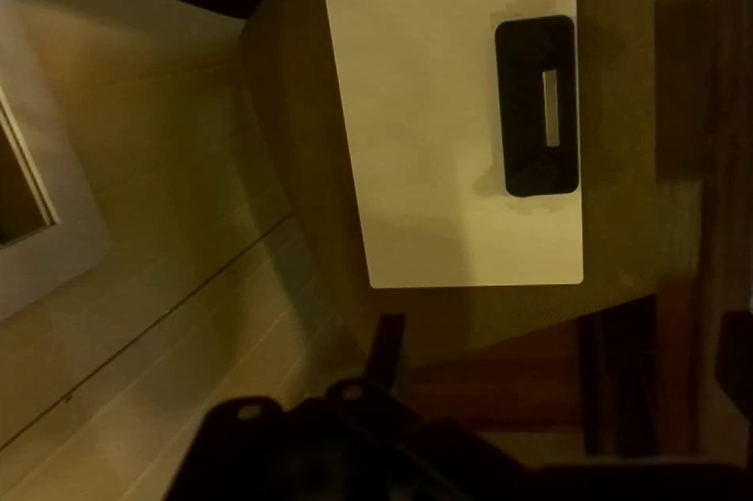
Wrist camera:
### I'm wondering whether the black handle at pixel (523, 113) is less wide than 8 centimetres. (yes/no)
yes

### Quick one: depth of the black handle at pixel (523, 113)? No need to be exact. Don't use digits.
forty-five centimetres

### I want to know how far the white board at pixel (433, 144) is from the camera. No need to be exact. Don't use digits.
forty-nine centimetres

### From the image, estimate how long the black handle at pixel (523, 113) really is. No need to be exact. Don't use digits.
thirteen centimetres

